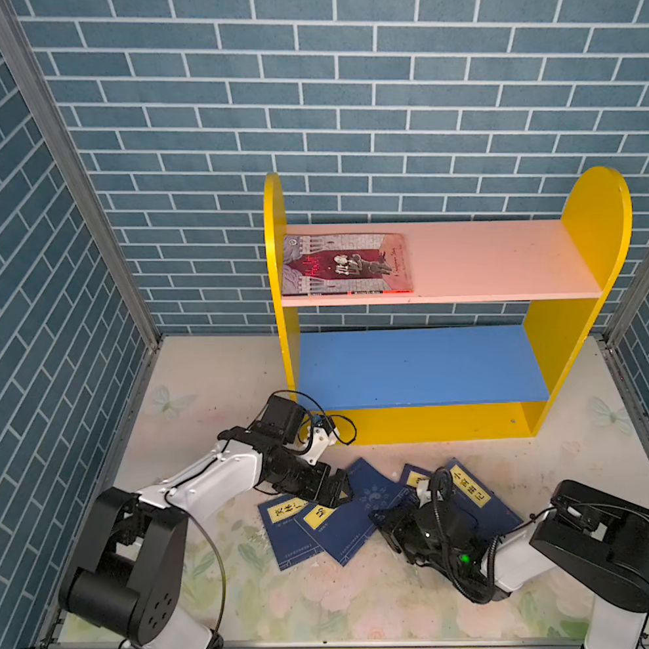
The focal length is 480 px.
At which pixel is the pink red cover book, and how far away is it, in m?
(316, 263), 0.764 m
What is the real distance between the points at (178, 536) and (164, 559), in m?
0.024
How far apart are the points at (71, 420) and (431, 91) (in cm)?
90.6
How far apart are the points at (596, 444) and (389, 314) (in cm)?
57.2
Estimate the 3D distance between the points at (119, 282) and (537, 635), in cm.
113.0
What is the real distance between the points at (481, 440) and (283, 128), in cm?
73.7
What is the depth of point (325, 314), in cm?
124.4
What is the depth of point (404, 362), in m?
1.004
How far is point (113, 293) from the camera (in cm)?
112.0
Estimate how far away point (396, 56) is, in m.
0.799
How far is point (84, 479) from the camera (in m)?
0.984
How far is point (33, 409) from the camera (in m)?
0.840
